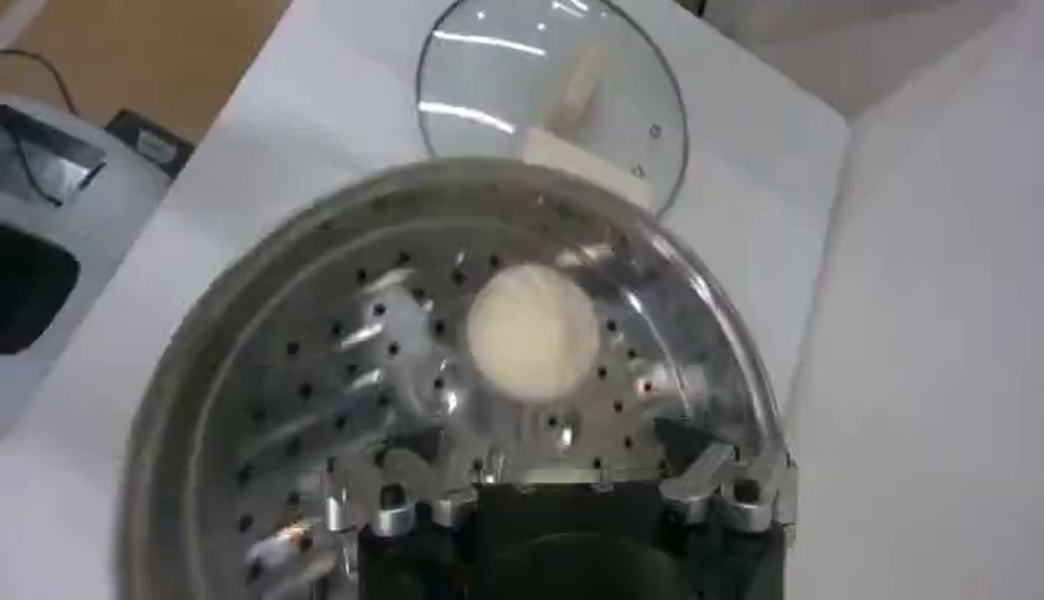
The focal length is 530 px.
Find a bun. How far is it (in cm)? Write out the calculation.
Position in the image: (530, 330)
Edges: (486, 286), (581, 381)
Apparent span = √((581 - 486)² + (381 - 286)²) = 134 px
Real span ≈ 7.1 cm
Depth = focal length × real span / apparent span = 530 × 7.1 / 134 = 28.1 cm
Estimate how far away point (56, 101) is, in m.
1.018
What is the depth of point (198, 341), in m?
0.204
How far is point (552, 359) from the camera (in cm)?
27.1
